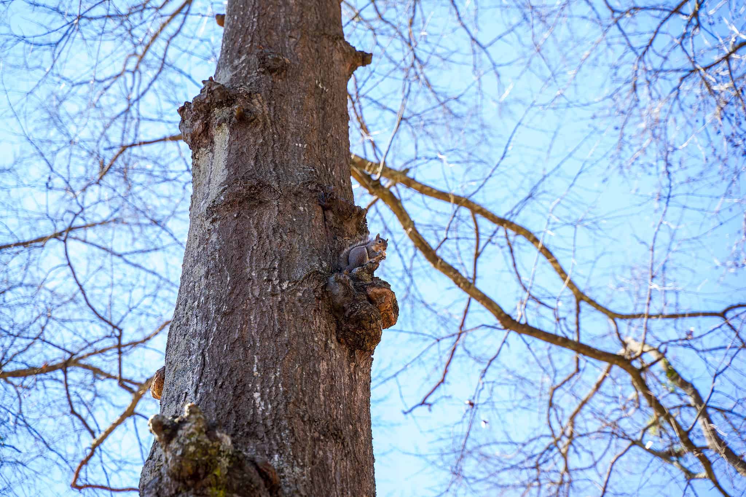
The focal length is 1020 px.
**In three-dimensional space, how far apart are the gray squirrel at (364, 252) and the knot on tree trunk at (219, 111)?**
0.70m

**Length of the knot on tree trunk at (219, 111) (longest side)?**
0.30m

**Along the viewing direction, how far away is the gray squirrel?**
3.32m

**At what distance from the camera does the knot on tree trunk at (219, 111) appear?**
3.46m

